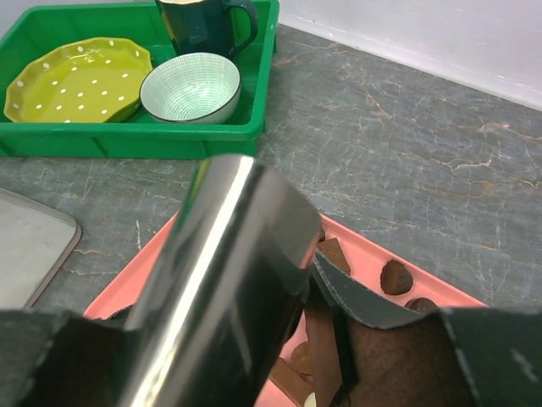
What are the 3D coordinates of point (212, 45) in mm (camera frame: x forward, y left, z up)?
(395, 69, 190)

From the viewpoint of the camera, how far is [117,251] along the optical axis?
328 millimetres

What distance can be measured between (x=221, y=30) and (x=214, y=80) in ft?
0.193

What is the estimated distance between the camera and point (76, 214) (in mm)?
355

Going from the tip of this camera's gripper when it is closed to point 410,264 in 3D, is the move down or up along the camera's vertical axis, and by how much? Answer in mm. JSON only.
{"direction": "down", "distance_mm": 31}

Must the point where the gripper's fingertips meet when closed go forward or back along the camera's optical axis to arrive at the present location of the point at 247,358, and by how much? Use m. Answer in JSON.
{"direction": "back", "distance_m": 0.071}

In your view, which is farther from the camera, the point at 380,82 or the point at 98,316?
the point at 380,82

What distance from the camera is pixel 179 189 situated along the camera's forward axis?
1.187ft

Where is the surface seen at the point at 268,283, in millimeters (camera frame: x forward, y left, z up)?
(84, 0, -20)

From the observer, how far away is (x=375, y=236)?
31.5cm

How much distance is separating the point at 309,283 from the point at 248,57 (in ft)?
1.342

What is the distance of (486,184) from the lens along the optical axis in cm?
33.5

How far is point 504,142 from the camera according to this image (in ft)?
1.182

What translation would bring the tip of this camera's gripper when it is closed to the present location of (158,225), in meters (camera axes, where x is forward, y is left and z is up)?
(0.191, 0.112, -0.002)

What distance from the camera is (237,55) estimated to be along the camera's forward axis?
17.13 inches

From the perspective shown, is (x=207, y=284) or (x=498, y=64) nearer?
(x=207, y=284)

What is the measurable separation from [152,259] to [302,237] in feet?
0.833

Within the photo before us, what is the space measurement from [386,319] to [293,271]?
3.0cm

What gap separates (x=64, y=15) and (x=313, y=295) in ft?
1.880

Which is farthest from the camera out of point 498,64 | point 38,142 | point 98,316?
point 498,64

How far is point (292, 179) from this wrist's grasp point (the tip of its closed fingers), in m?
0.215

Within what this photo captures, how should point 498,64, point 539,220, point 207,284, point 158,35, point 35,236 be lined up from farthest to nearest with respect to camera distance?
point 158,35, point 498,64, point 35,236, point 539,220, point 207,284

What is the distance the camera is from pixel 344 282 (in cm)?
9.7

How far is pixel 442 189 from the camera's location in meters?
0.335

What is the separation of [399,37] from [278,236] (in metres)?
0.464

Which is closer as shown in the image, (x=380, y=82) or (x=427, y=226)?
(x=427, y=226)

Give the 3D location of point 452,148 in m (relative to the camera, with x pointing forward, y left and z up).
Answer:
(0.362, -0.202, 0.061)
